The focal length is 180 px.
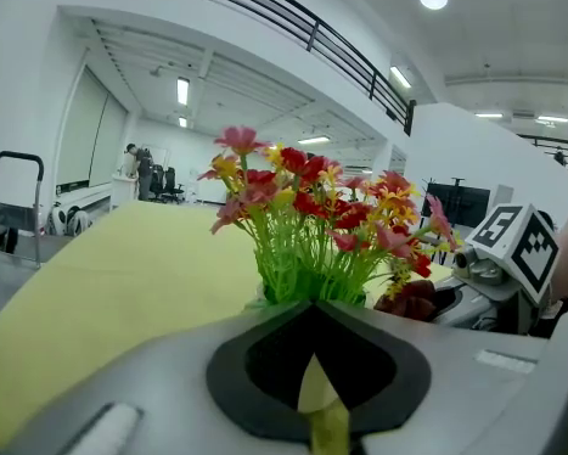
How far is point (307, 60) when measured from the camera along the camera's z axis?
6.077 ft

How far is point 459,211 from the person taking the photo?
233.9 centimetres

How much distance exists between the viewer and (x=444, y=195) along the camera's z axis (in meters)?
2.561

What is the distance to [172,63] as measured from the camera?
218.1 centimetres

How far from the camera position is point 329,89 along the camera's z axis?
7.057 feet

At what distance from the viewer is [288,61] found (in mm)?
1780
